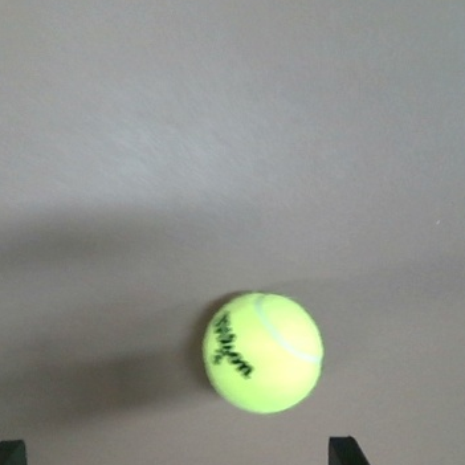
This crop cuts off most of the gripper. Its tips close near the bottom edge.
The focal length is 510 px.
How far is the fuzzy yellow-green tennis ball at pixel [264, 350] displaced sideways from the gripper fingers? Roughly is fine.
4 cm right to line up with the fuzzy yellow-green tennis ball at pixel [264, 350].

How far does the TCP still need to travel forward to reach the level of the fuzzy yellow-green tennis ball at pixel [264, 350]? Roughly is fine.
Approx. 11 cm.

